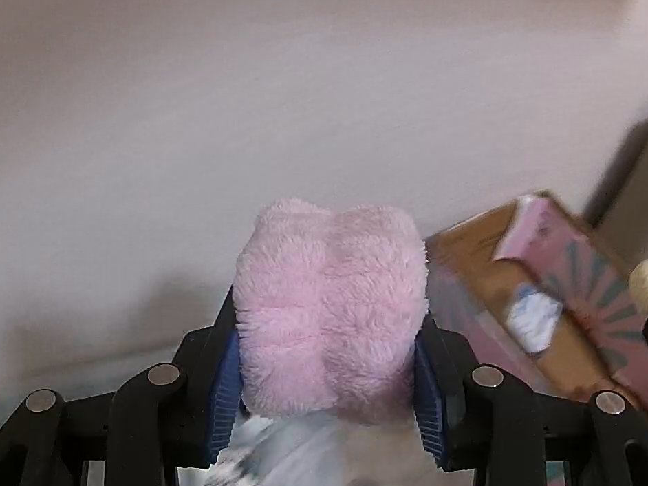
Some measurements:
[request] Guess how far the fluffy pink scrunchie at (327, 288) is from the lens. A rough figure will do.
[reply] 10 cm
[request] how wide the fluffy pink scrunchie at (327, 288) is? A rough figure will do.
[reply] 5 cm
